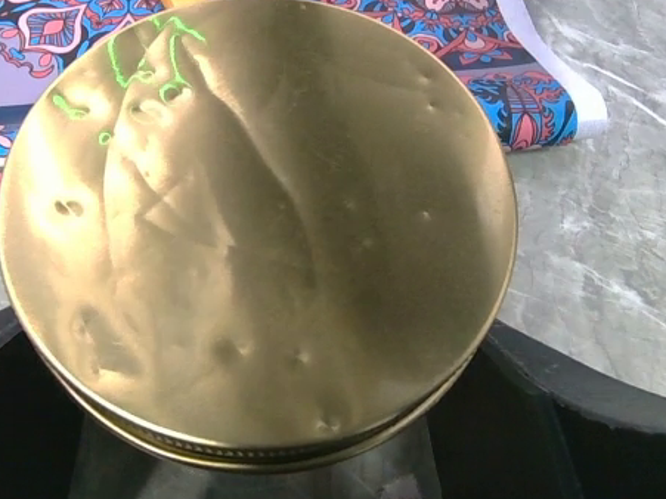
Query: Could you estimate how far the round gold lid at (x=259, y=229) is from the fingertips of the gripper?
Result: roughly 68 mm
